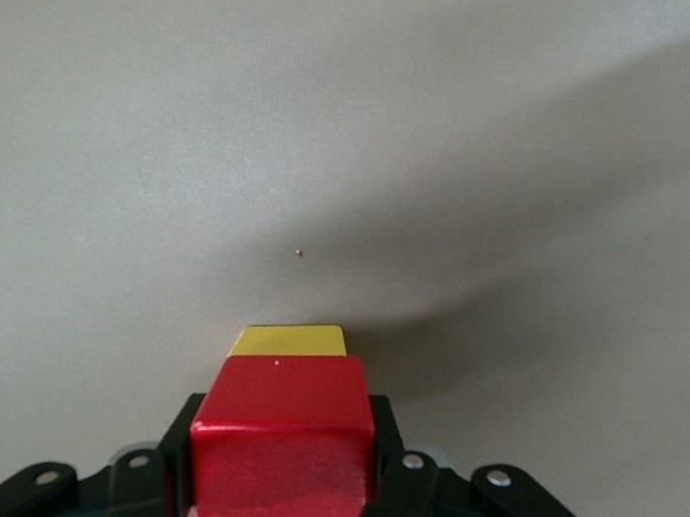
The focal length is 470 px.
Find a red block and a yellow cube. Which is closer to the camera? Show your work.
Red block: at (280, 436), depth ~ 12.3 cm
Yellow cube: at (287, 342), depth ~ 21.3 cm
Compare the depths: 12.3 < 21.3
Answer: red block
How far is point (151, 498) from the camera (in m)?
0.096
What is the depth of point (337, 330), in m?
0.232
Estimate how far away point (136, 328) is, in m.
0.239
